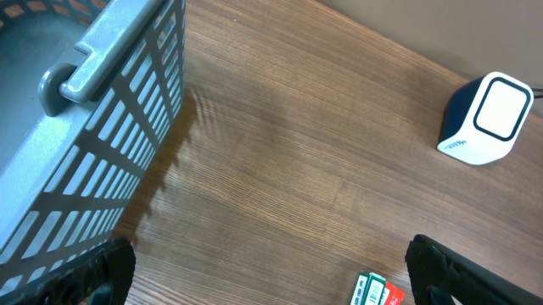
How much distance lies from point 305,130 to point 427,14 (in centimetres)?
26.8

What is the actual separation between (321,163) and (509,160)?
1.163ft

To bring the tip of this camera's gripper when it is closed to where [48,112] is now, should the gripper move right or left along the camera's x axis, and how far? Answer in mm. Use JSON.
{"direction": "left", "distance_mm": 84}

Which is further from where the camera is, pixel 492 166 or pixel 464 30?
pixel 492 166

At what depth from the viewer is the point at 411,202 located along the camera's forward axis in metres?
0.429

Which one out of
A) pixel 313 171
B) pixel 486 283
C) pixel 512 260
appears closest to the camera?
pixel 486 283

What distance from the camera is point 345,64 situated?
0.462m

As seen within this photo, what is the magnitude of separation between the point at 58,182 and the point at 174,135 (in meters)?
0.260

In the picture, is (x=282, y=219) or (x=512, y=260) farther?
(x=512, y=260)

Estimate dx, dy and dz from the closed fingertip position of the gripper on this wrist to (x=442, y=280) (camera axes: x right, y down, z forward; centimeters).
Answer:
(4.8, 0.2, -1.9)

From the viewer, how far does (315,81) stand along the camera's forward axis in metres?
0.443

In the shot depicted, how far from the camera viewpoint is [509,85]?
403 mm

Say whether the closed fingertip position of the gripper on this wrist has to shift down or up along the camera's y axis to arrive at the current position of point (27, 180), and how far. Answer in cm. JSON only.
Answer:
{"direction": "up", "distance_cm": 2.3}

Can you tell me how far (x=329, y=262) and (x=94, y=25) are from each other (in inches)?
14.73

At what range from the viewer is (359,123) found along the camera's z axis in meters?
0.442

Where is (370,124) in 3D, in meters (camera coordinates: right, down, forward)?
(0.159, -0.046, 0.445)

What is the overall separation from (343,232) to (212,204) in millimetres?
191

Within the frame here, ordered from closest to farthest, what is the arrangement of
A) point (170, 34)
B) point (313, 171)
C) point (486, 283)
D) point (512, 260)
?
1. point (486, 283)
2. point (170, 34)
3. point (313, 171)
4. point (512, 260)

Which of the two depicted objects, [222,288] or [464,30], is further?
[464,30]

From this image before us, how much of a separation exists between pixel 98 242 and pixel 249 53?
0.323 m

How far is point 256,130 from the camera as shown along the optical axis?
406mm

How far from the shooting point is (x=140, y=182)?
35.7cm

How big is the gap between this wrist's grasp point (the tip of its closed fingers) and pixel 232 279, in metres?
0.295

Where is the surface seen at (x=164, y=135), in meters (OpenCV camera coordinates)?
(-0.136, -0.023, 0.347)

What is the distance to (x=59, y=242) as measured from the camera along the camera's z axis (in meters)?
0.169

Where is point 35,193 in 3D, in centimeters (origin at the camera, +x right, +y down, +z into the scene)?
(-9.3, 1.6, 10.7)

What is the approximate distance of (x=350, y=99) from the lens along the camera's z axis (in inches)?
17.67
